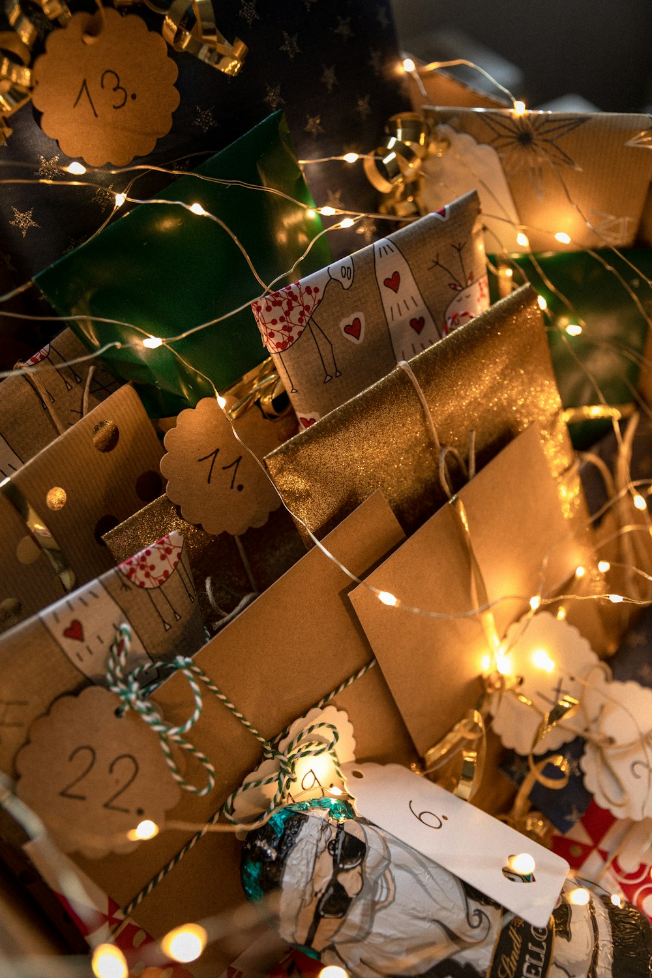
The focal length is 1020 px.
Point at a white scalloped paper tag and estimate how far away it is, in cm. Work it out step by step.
Location: (458, 838)
Opposite edges: (346, 768), (557, 899)
Span in pixels = √((557 − 346)² + (899 − 768)²) = 248 px
Physical span ≈ 9.0 cm
Depth = focal length × physical span / span in pixels = 1020 × 9.0 / 248 = 37.0 cm
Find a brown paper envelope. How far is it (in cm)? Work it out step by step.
Location: (271, 697)
Opposite edges: (142, 924), (388, 510)
Span in pixels = √((388 − 142)² + (924 − 510)²) = 482 px
Physical span ≈ 17.0 cm
Depth = focal length × physical span / span in pixels = 1020 × 17.0 / 482 = 36.0 cm
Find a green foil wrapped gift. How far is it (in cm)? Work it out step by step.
Location: (193, 271)
Opposite edges: (105, 362), (296, 162)
Span in pixels = √((296 − 105)² + (362 − 162)²) = 277 px
Physical span ≈ 10.7 cm
Depth = focal length × physical span / span in pixels = 1020 × 10.7 / 277 = 39.4 cm
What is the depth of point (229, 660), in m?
0.347
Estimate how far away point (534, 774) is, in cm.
42.2
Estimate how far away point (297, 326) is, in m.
0.389
